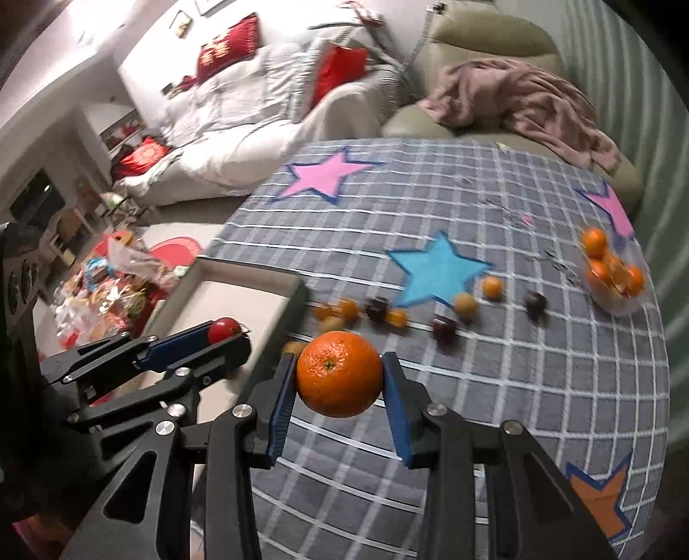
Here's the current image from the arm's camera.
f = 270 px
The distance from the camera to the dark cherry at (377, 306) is 10.3 inches.
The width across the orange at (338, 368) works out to 1.4 inches.
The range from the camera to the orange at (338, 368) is 4.0 inches.
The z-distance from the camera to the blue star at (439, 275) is 11.4 inches.
